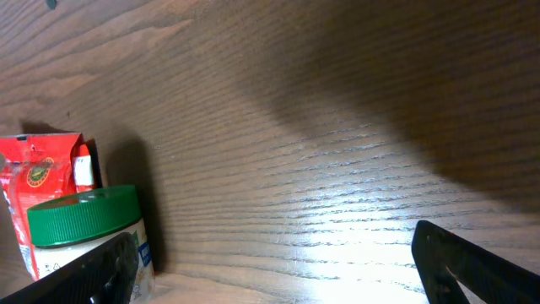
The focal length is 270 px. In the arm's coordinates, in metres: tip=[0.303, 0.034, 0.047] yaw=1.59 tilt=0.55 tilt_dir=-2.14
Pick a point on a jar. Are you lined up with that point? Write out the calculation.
Jar: at (78, 220)
Where the gripper would land: (318, 202)
Error right in the picture ≈ -0.135 m
Error up in the picture ≈ -0.018 m
Picture right, in the arm's axes = (cos(yaw), sin(yaw)) = (cos(1.59), sin(1.59)) = (-0.019, 1.000)
Picture up, in the arm's axes = (-sin(yaw), cos(yaw)) = (-1.000, -0.019)
Move = error right * picture right + error up * picture up = -0.135 * (-0.019, 1.000) + (-0.018) * (-1.000, -0.019) = (0.021, -0.135) m
New position = tip + move = (0.303, 0.034) + (0.021, -0.135) = (0.324, -0.101) m
Distance to move = sqrt(0.021^2 + (-0.135)^2) = 0.137 m
Lined up (within 0.02 m)? 0.137 >= 0.02, so no
